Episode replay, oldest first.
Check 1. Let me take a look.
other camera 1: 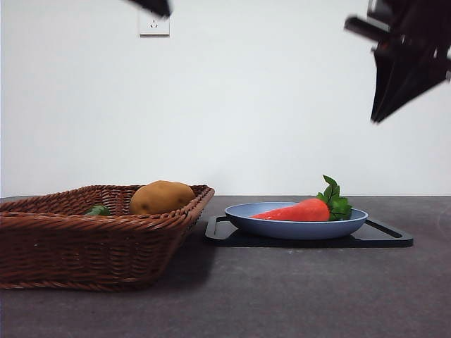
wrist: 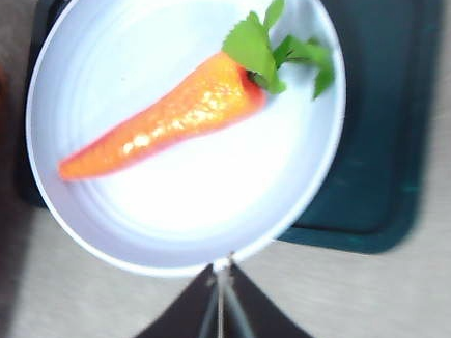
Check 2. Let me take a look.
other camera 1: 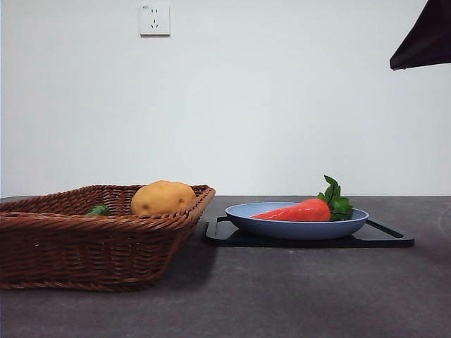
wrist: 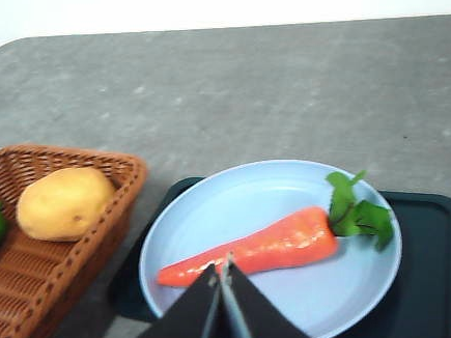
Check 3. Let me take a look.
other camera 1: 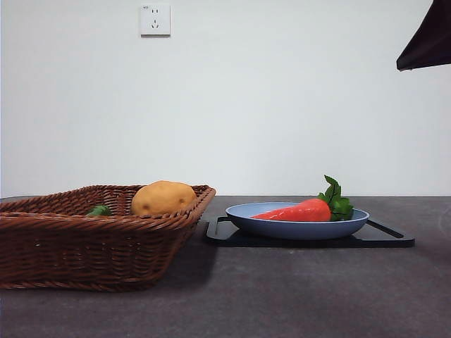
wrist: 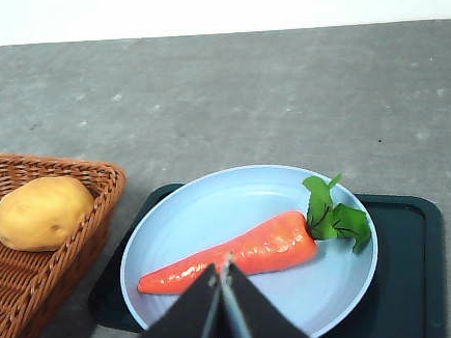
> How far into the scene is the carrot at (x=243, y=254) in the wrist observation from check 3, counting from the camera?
roughly 343 mm
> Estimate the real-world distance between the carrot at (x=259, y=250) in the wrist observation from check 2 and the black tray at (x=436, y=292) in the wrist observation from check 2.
roughly 124 mm
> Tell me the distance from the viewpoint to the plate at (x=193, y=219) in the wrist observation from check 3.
roughly 414 mm
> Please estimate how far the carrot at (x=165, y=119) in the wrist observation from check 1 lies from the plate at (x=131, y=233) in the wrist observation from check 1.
roughly 76 mm
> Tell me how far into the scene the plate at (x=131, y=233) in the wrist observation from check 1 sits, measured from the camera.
roughly 287 mm
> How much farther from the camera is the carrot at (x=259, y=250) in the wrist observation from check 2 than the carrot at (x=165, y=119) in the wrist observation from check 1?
80 mm
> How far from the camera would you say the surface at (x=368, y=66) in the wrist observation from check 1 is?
roughly 267 mm
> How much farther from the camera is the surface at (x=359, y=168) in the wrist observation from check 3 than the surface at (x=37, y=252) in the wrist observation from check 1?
122 mm
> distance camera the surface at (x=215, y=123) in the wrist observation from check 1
roughly 260 mm
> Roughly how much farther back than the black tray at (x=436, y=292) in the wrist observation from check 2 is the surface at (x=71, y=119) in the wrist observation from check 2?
roughly 320 mm
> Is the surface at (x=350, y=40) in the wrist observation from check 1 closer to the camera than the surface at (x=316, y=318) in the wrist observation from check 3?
yes
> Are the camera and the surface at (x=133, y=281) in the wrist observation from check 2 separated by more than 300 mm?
yes
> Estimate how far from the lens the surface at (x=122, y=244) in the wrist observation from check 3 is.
roughly 422 mm
